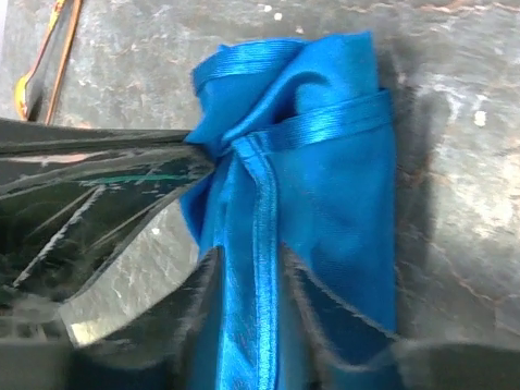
Q: I need to line up with the cloth located at (294, 134). How far sideways? I need it in inches. Answer in JSON. Positive means right.
A: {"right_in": 0.5}
Q: i need the depth for the cloth located at (294, 134)
I need it in inches. Answer in JSON.
A: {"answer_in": 5.4}
